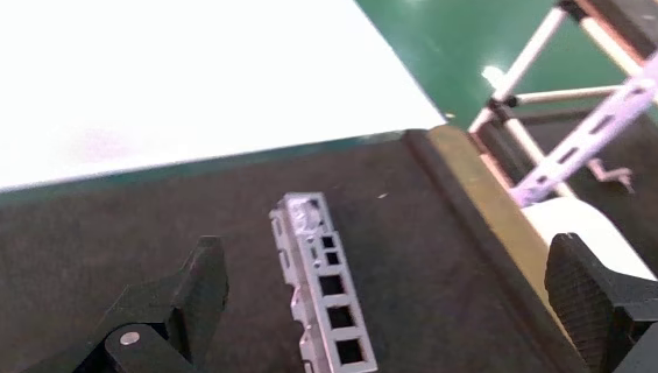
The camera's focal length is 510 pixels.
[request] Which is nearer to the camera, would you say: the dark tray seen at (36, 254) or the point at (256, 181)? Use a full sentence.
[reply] Checking the dark tray seen at (36, 254) against the point at (256, 181), the one with less depth is the dark tray seen at (36, 254).
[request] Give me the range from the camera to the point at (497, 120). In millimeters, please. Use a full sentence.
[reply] The picture puts the point at (497, 120) at a depth of 1168mm.
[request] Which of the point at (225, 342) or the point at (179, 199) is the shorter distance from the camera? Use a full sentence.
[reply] Checking the point at (225, 342) against the point at (179, 199), the one with less depth is the point at (225, 342).
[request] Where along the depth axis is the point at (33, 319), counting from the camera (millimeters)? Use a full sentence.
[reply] Seen from the camera, the point at (33, 319) lies at a depth of 258mm.
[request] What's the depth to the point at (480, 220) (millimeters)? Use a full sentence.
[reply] From the viewpoint of this photo, the point at (480, 220) is 381mm away.
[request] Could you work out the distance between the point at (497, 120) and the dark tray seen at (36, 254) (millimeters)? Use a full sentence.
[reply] The distance from the point at (497, 120) to the dark tray seen at (36, 254) is 1062mm.
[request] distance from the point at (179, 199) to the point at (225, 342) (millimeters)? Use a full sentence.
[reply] The actual distance between the point at (179, 199) and the point at (225, 342) is close to 98mm.
